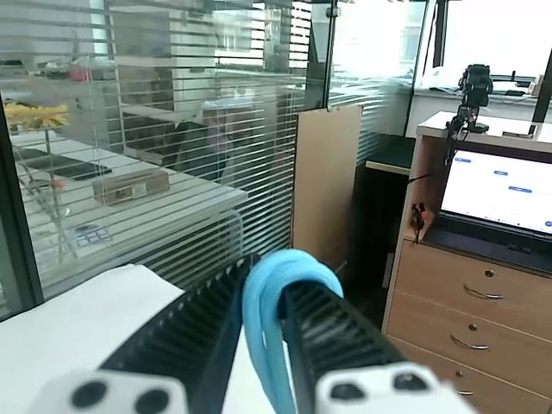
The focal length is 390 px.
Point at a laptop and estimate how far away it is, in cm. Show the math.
Location: (495, 215)
Edges: (487, 257), (508, 156)
Apparent size = sqrt((508 - 487)^2 + (257 - 156)^2) = 103 px
Actual size: about 33.6 cm
Distance from the camera = focal length * actual size / apparent size = 390 * 33.6 / 103 = 127.2 cm
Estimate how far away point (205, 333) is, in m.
0.10
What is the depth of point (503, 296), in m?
1.16
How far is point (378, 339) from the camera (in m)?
0.10
